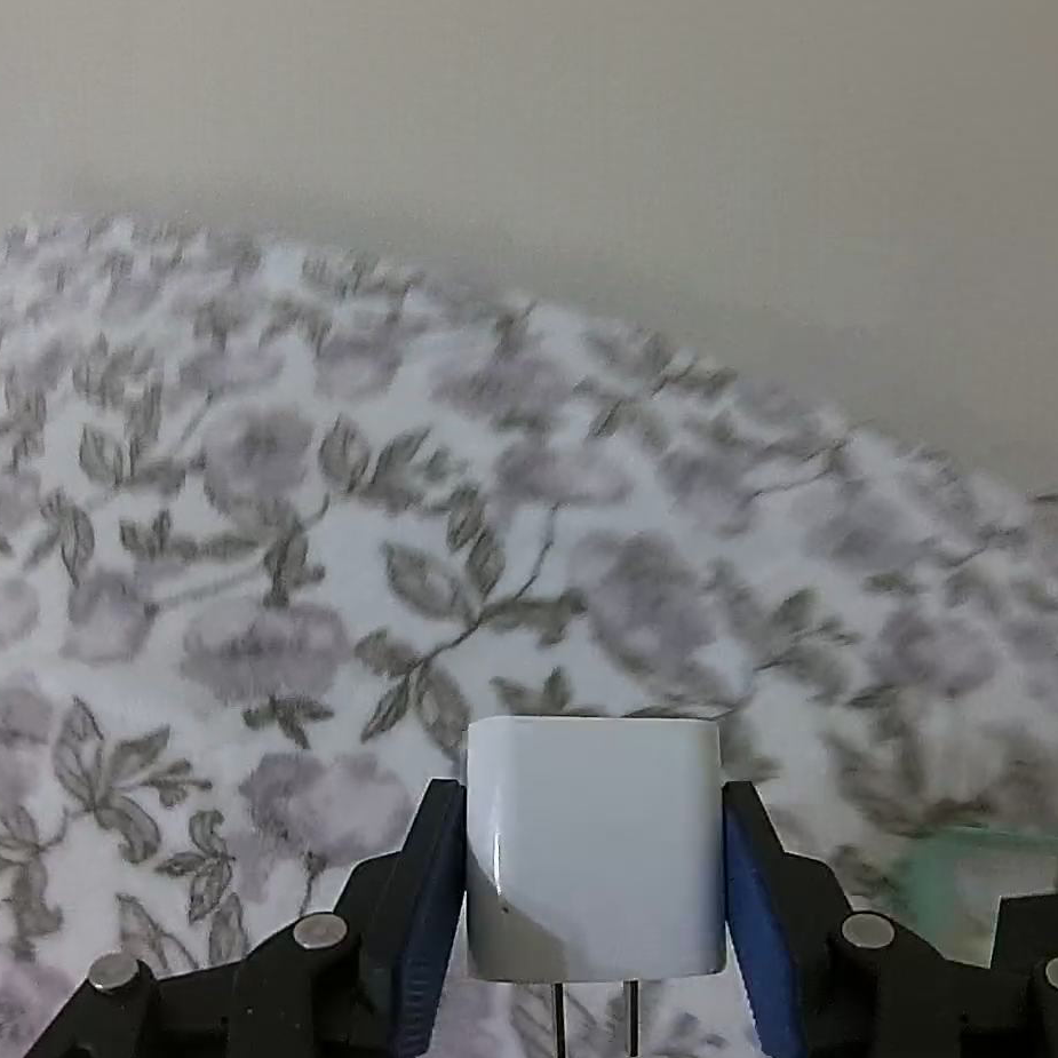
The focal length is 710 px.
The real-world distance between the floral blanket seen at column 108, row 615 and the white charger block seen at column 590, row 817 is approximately 10.5 inches.
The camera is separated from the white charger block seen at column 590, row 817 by 3.8 inches.
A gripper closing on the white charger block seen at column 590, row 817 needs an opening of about 1.4 inches.
